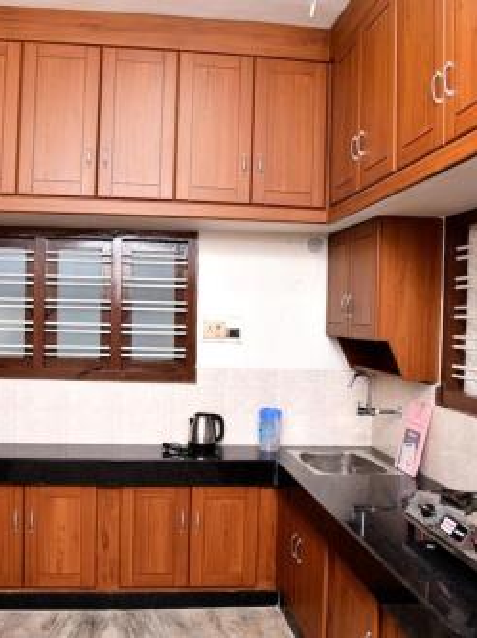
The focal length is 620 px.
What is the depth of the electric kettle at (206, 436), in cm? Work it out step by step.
Edge pixels: (206, 411), (206, 455)
Actual span ~ 23.6 cm
Span in the image = 455 - 411 = 44 px
Distance from the camera = focal length * actual span / span in the image = 620 * 23.6 / 44 = 332.5 cm
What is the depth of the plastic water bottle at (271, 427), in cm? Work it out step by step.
Edge pixels: (269, 406), (269, 452)
Actual span ~ 25.5 cm
Span in the image = 452 - 406 = 46 px
Distance from the camera = focal length * actual span / span in the image = 620 * 25.5 / 46 = 343.7 cm
